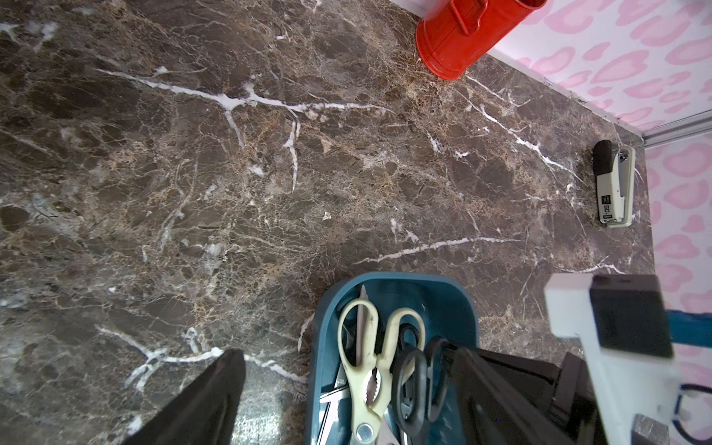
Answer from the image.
Length of the grey stapler at (614, 160) (longest side)?
A) 0.079 meters
B) 0.140 meters
Answer: B) 0.140 meters
Please tell me whether the cream-white scissors at (367, 413) or the grey stapler at (614, 160) is farther from the camera.
A) the grey stapler
B) the cream-white scissors
Answer: A) the grey stapler
